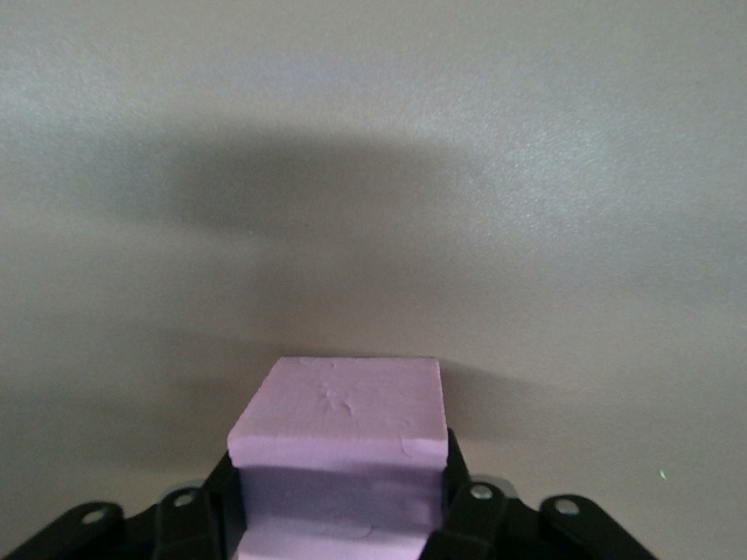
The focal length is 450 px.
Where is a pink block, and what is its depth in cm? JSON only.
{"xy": [339, 446], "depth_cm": 12.5}
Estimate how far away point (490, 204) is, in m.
0.162
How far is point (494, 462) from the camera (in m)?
0.186
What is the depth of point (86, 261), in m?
0.175
